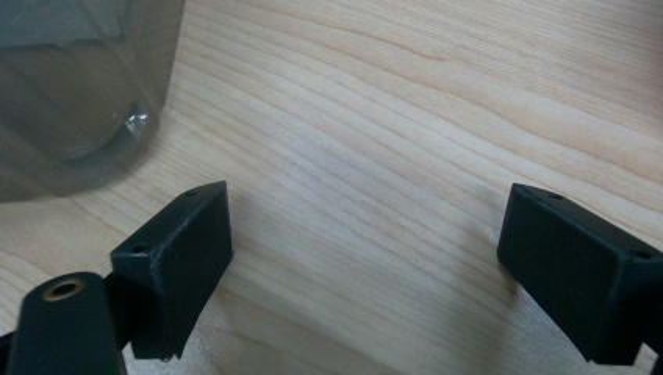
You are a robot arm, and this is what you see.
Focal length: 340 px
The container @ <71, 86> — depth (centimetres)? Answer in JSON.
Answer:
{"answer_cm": 13.0}
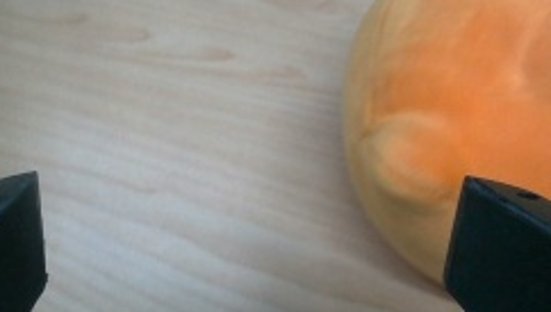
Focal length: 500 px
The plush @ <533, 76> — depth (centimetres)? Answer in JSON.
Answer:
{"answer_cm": 14.0}
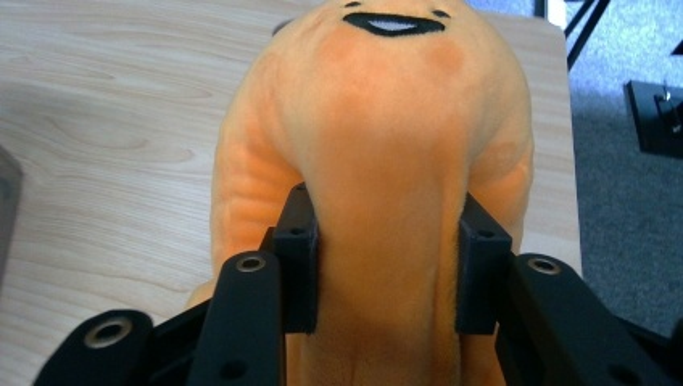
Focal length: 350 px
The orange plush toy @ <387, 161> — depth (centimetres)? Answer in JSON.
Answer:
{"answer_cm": 7.9}
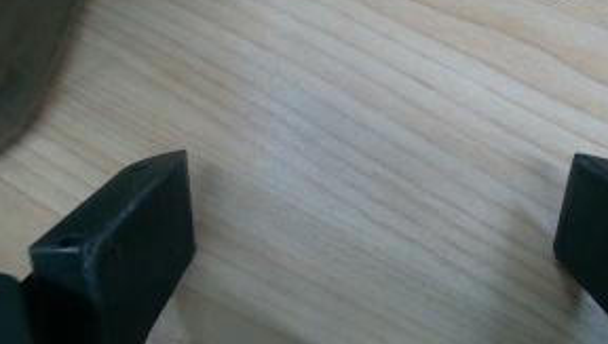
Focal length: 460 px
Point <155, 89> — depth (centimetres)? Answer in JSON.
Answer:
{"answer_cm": 12.3}
